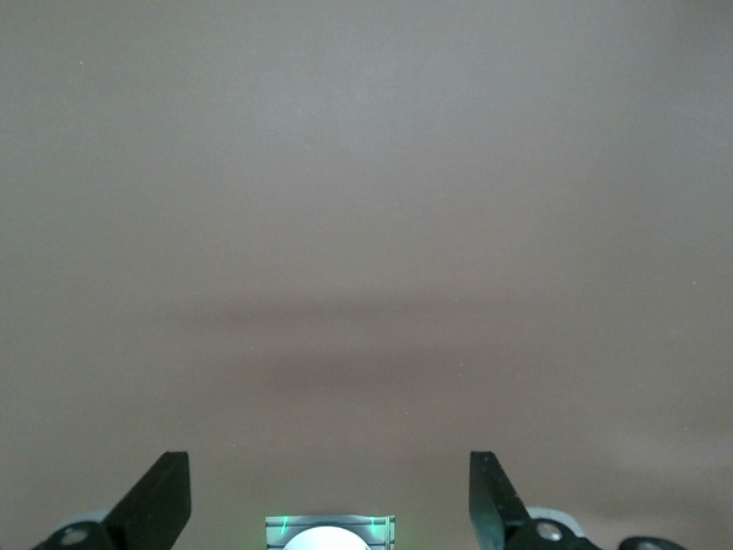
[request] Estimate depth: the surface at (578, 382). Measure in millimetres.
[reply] 685 millimetres
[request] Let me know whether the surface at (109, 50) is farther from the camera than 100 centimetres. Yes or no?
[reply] No
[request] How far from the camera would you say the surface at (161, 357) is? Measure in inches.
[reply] 25.6 inches
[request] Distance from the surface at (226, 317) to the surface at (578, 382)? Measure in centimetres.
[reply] 50.7 centimetres
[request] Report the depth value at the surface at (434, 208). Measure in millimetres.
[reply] 626 millimetres
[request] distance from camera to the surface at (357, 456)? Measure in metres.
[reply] 0.694 metres
